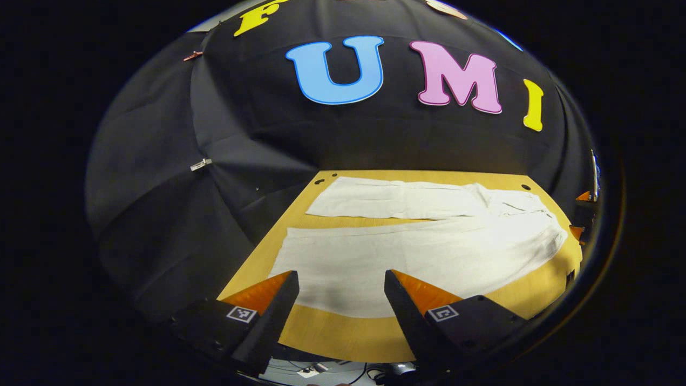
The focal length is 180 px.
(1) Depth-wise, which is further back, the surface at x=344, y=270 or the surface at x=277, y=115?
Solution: the surface at x=277, y=115
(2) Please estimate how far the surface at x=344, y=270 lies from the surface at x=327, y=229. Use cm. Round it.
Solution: ~15 cm
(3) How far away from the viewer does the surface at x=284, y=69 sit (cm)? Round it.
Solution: ~46 cm
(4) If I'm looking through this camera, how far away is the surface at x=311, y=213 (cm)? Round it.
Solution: ~55 cm
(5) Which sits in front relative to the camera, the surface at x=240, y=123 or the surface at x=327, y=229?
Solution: the surface at x=327, y=229
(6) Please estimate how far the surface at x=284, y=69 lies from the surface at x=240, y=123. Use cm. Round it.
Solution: ~35 cm
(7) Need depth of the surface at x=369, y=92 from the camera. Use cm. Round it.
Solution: ~48 cm
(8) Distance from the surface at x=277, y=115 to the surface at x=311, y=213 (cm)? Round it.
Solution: ~47 cm
